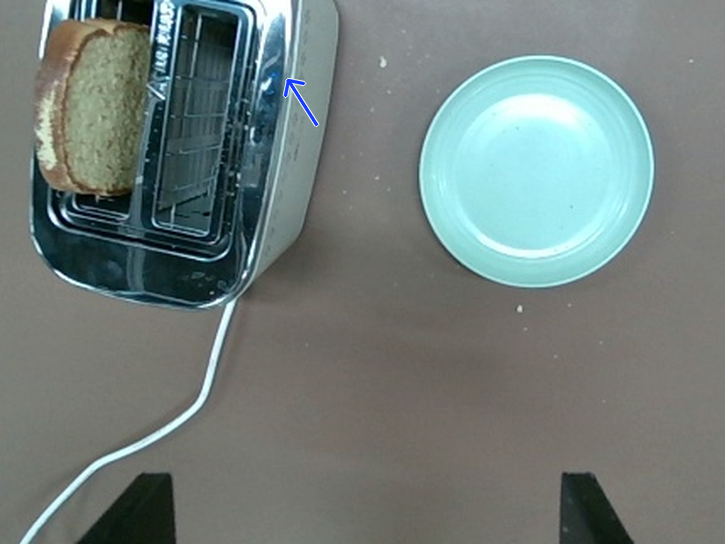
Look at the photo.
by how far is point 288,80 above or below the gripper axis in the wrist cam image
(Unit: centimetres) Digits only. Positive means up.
13.7
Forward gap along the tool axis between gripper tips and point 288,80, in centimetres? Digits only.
24.7
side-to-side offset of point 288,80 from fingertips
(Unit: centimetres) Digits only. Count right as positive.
-6.5
